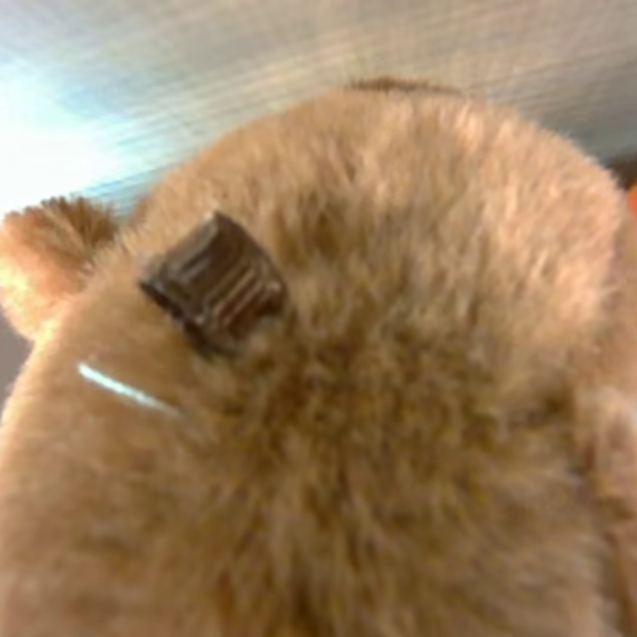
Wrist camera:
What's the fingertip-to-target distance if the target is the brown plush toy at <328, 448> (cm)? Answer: about 3.8 centimetres
